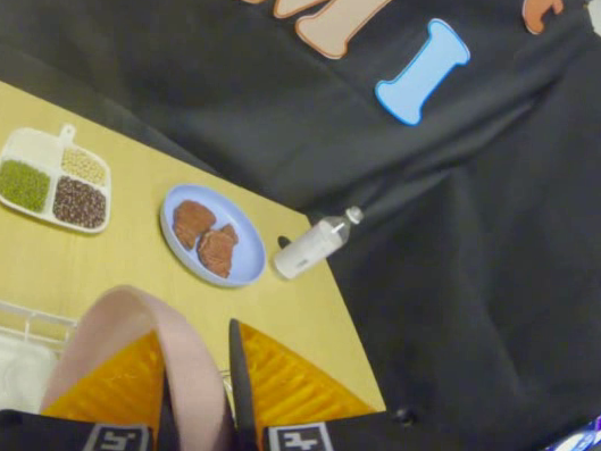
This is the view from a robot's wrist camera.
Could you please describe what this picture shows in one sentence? A gripper with orange fingers is holding a pale pink curved object over a yellowish tabletop with a divided dish of grains or beans, a blue plate of brown meat-like pieces, a bottle and part of a white rack, with a black cloth behind.
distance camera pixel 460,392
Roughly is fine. Approximately 99 cm.
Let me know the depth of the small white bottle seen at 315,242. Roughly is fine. Approximately 66 cm.
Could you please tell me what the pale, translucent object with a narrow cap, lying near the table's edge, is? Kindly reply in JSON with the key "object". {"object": "bottle"}
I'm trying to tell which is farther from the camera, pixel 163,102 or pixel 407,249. Pixel 407,249.
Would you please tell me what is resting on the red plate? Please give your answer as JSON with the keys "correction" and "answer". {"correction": "The plate is light blue, not red.", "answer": "Two brown pieces that look like cooked meat are resting on it."}
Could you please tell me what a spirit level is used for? A spirit level is used to check whether a surface is perfectly horizontal or vertical.
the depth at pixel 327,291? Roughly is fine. Approximately 79 cm.
